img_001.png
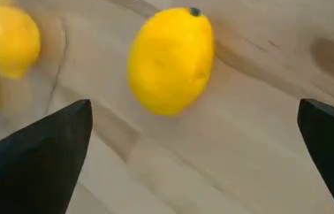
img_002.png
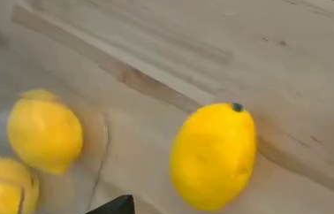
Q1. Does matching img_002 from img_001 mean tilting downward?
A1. no

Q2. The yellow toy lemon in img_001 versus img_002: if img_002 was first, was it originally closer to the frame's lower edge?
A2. yes

